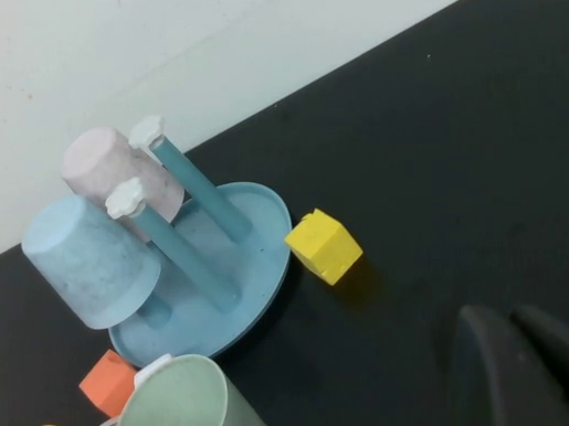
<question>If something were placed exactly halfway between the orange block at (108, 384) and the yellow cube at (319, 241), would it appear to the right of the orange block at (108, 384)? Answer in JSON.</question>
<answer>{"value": "yes"}</answer>
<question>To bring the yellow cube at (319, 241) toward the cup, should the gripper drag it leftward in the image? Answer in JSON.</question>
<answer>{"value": "yes"}</answer>
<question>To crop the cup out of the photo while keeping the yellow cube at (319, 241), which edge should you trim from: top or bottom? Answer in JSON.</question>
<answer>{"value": "bottom"}</answer>
